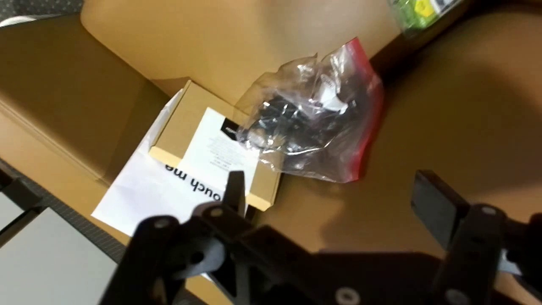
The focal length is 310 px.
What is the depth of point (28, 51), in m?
0.471
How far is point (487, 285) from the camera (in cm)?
7.3
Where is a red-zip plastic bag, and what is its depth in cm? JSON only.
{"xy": [311, 103], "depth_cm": 48.9}
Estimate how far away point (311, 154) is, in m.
0.516
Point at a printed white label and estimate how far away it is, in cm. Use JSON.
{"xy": [215, 155], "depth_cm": 54.7}
